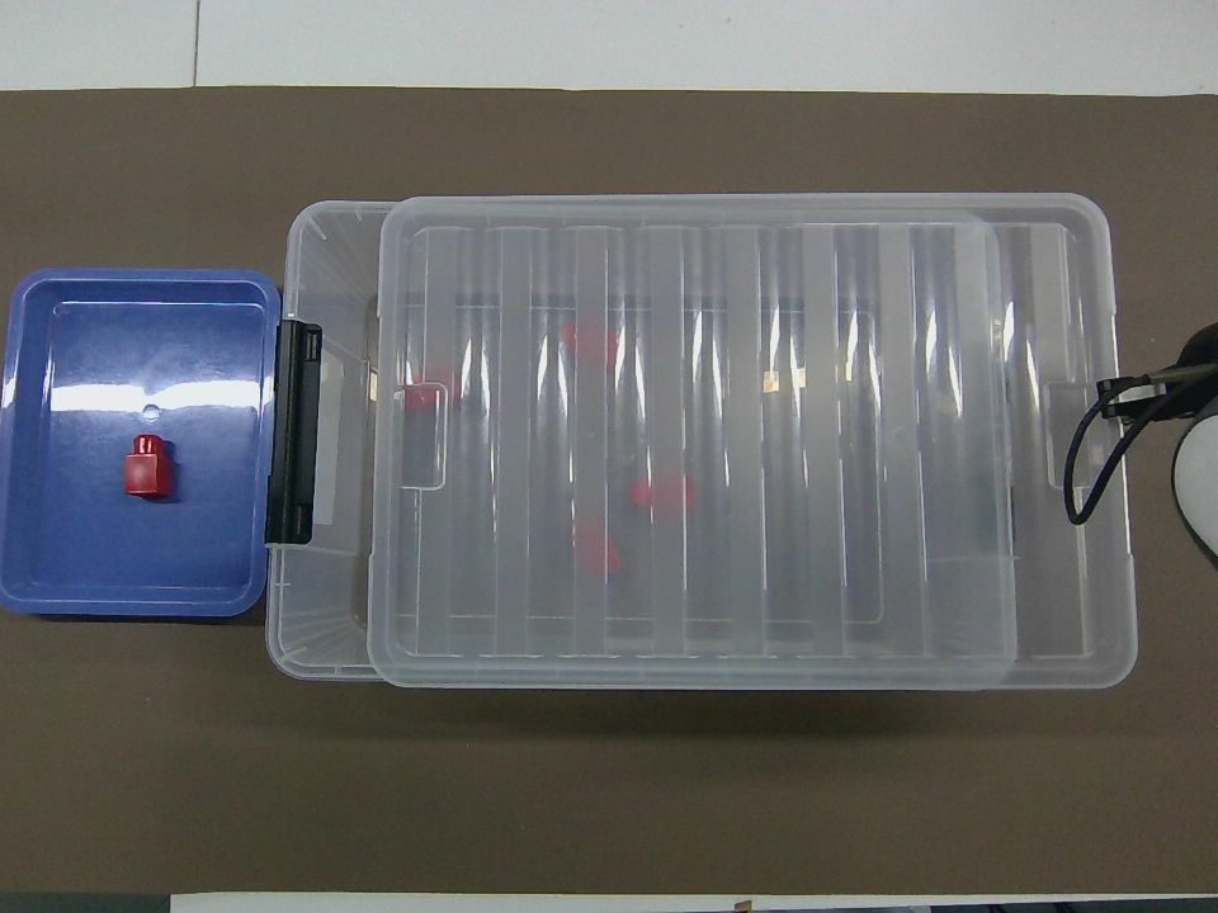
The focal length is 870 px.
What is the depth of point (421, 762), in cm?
82.3
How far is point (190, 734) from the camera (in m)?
0.818
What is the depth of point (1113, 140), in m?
0.890
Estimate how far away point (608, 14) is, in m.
0.915
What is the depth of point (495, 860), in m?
0.814
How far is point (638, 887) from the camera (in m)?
0.812
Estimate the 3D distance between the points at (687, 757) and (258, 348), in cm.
57.1
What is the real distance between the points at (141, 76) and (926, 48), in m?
0.819
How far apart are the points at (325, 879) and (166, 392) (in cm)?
49.0
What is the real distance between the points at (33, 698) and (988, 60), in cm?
115.1
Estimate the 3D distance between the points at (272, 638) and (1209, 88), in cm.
106.1
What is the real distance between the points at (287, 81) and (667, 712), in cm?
74.3
